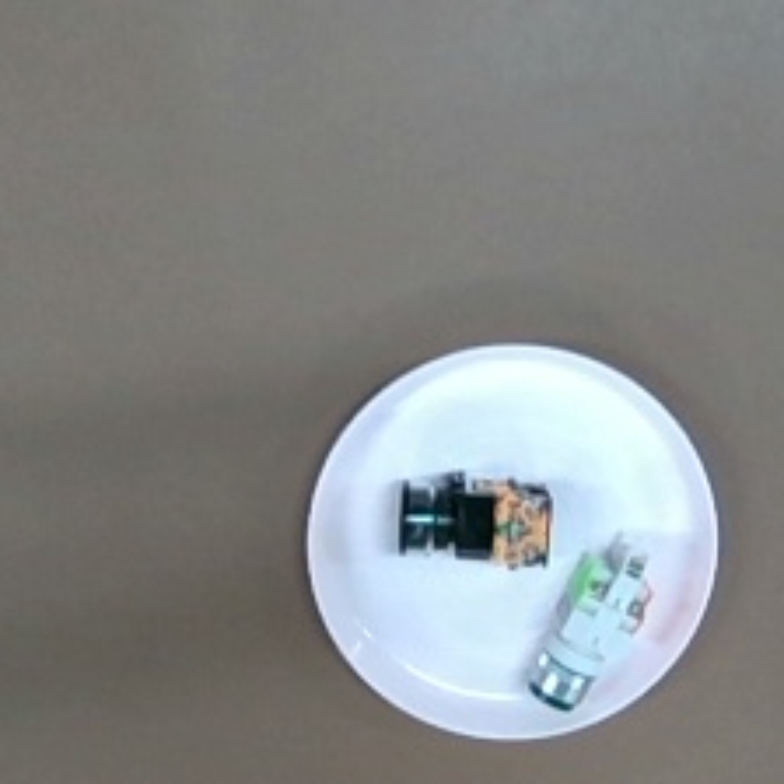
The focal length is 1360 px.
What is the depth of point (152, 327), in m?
0.610
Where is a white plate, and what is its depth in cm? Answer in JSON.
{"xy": [446, 635], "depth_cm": 63.4}
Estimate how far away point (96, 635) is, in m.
0.642
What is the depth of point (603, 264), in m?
0.599
